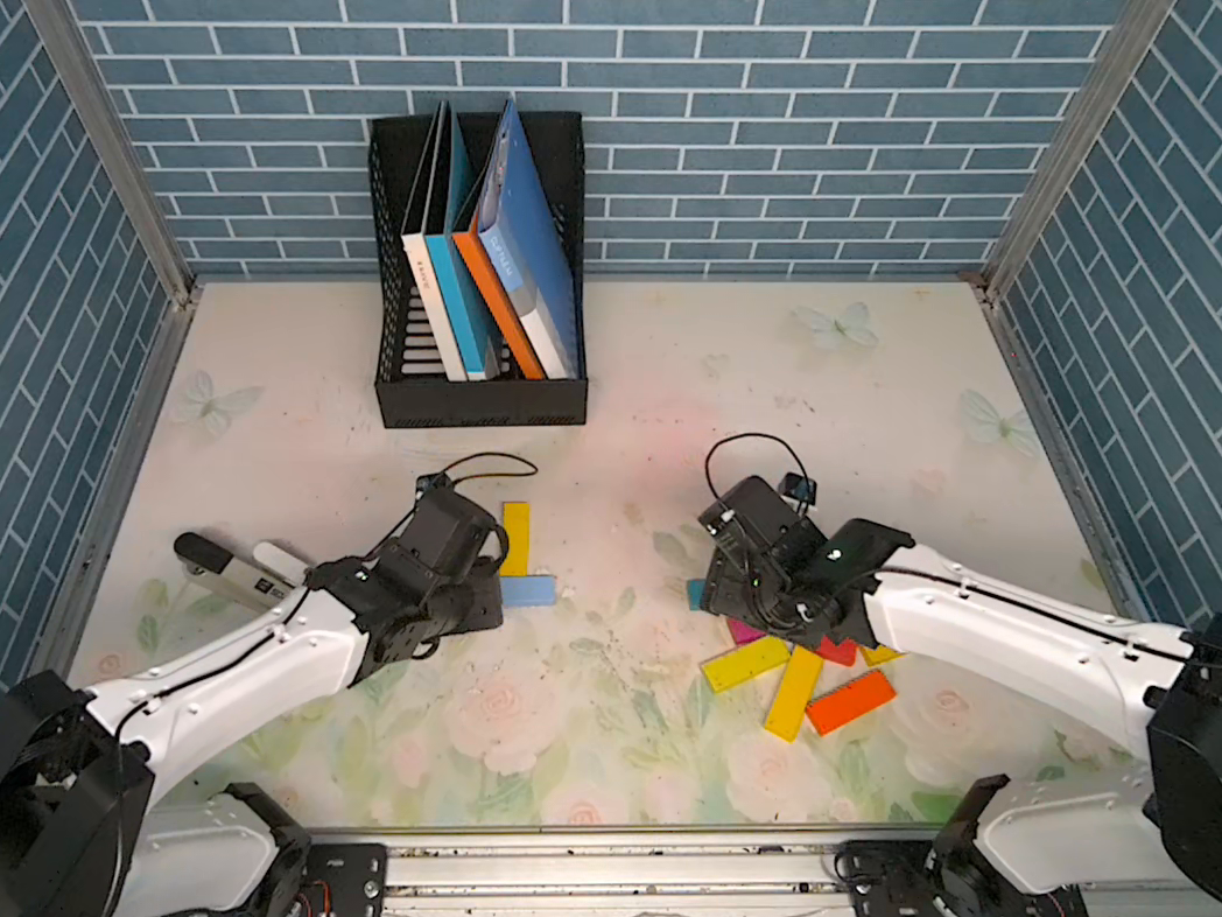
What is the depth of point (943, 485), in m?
1.036
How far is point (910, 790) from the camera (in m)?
0.817
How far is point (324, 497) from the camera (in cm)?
101.1
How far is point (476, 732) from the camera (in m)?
0.848
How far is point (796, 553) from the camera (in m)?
0.673
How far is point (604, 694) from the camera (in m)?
0.870
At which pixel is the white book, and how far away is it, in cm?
(420, 253), 86.0 cm
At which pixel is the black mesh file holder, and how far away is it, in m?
(480, 289), 0.920 m
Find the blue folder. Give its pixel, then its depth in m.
(533, 267), 0.965 m
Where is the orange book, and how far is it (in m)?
(529, 370), 1.013 m
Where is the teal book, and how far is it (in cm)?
(459, 284), 89.8 cm
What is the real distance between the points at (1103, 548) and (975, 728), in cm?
34.0
